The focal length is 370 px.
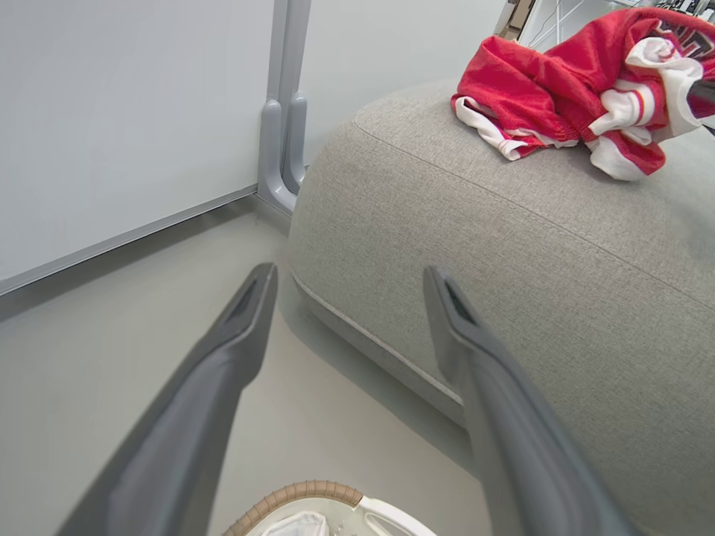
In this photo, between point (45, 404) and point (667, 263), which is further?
point (45, 404)

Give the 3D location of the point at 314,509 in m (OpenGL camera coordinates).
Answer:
(-0.033, -0.187, -0.280)

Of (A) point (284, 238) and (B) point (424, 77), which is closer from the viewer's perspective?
(A) point (284, 238)

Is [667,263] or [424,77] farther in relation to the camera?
[424,77]

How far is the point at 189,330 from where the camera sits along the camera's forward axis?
19.67 inches

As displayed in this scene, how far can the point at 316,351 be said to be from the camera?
532 millimetres

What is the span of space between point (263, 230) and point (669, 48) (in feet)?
2.00

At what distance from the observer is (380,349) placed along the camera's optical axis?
0.44 m

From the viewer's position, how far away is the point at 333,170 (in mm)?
380

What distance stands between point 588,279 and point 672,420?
5.17 inches

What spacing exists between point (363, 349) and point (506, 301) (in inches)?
8.05

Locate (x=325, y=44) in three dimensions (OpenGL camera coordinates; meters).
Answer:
(-0.056, 0.397, -0.619)

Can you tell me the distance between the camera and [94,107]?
1.233ft

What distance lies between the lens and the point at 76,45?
0.33 metres

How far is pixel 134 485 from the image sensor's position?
51mm

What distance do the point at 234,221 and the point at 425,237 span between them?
47.0 centimetres

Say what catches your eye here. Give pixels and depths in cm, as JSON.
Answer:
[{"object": "white wall panel", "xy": [49, 149], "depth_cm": 36.1}]

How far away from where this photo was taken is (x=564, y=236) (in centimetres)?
30.1
